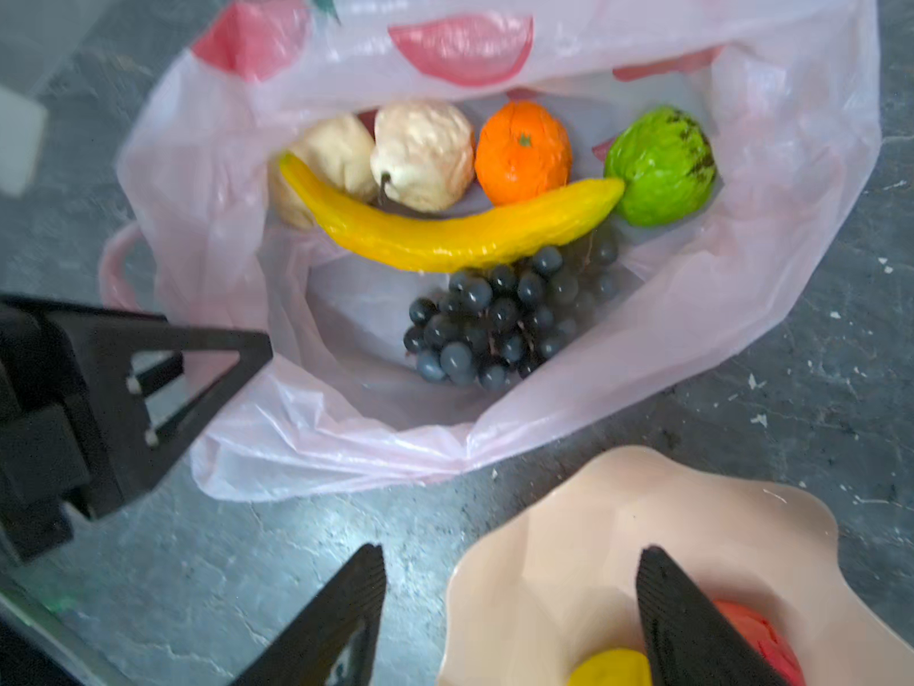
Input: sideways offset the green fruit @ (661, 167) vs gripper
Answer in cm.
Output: The lateral shift required before the jaws line up with the green fruit @ (661, 167) is 8.9 cm right.
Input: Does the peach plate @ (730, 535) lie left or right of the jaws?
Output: For alignment with the peach plate @ (730, 535), the direction of travel is right.
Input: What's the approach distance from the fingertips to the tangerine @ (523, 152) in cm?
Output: Along where the gripper points, the separation between its tips and the tangerine @ (523, 152) is 20.5 cm.
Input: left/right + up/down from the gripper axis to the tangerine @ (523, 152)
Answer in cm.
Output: The in-plane displacement from the gripper axis to the tangerine @ (523, 152) amounts to 1.0 cm right and 7.9 cm up.
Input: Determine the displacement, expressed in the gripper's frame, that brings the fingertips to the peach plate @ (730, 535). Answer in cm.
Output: The hand-frame displacement from the fingertips to the peach plate @ (730, 535) is 13.1 cm right, 10.8 cm down and 9.1 cm forward.
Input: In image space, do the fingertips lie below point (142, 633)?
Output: No.
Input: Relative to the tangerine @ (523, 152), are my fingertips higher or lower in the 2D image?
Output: The fingertips are lower in the 2D image.
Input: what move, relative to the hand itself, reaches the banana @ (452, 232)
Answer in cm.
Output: The arm brings its fingertips to the banana @ (452, 232) by translating the gripper 3.7 cm left, 3.5 cm up and 19.4 cm forward.
